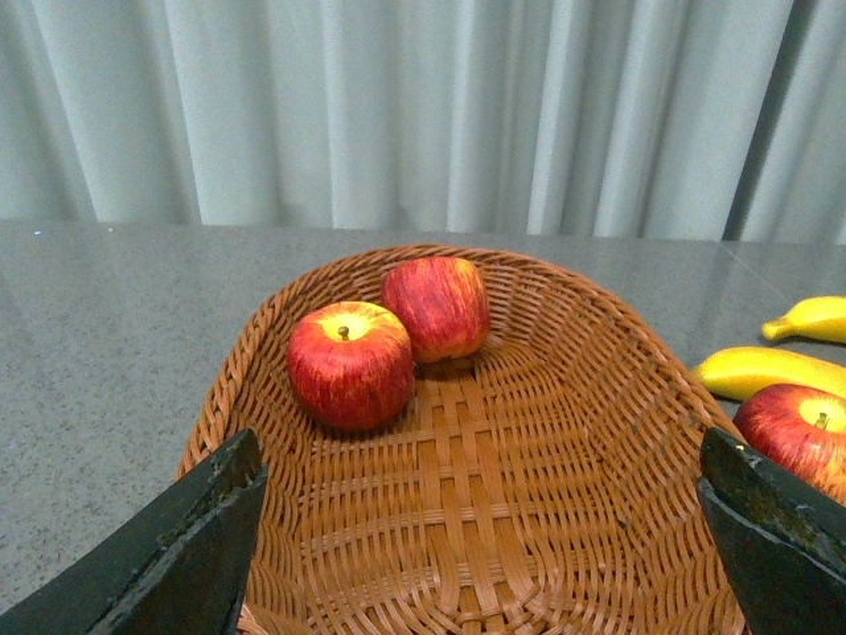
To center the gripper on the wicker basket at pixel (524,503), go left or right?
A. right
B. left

A.

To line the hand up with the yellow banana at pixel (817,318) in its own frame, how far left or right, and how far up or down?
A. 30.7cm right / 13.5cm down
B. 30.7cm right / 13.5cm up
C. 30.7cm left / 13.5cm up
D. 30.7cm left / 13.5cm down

A.

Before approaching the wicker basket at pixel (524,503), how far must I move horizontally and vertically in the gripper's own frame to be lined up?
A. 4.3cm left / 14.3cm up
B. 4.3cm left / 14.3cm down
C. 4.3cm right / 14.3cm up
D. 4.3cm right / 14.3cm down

D.

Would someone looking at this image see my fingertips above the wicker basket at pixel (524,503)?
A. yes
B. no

A.

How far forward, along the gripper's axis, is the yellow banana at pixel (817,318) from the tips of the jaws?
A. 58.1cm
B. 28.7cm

B.

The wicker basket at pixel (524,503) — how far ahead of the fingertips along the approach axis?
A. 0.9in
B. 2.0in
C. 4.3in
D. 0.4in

C.

